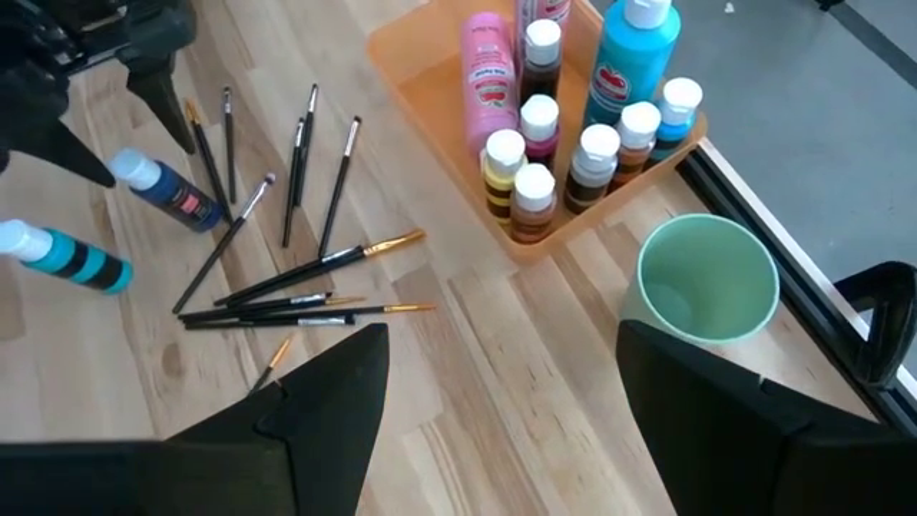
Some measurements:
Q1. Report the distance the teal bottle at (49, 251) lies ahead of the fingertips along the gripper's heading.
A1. Estimated 23.8 centimetres.

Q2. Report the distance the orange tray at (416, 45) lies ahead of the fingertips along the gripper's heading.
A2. Estimated 40.0 centimetres.

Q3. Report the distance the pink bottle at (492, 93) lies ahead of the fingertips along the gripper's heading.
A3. Estimated 33.2 centimetres.

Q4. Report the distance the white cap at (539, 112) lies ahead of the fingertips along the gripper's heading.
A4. Estimated 25.2 centimetres.

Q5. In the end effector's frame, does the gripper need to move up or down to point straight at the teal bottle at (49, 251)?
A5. For pointing at the teal bottle at (49, 251), the required vertical shift in the gripper's own frame is down.

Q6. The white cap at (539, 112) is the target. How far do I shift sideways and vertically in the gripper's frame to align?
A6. The in-plane displacement from the gripper axis to the white cap at (539, 112) amounts to 4.0 centimetres to the right and 3.6 centimetres up.

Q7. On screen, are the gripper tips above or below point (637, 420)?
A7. In the image, the gripper tips are above point (637, 420).

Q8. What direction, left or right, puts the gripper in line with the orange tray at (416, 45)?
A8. Left, that's it.

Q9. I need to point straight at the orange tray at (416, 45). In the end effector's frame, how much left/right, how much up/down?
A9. You'd move 6.2 centimetres to the left and 9.1 centimetres up.

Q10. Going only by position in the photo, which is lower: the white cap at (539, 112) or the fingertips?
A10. The fingertips are lower in the photo.

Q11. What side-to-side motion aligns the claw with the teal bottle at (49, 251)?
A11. Something like 33.5 centimetres to the left.

